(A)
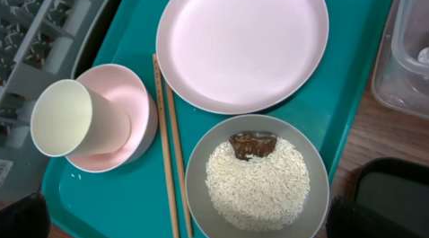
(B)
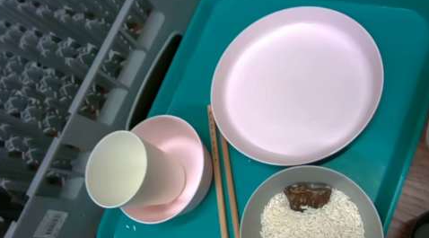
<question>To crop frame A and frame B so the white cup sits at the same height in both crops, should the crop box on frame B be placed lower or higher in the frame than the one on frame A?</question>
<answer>lower</answer>
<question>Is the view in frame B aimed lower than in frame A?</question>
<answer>no</answer>
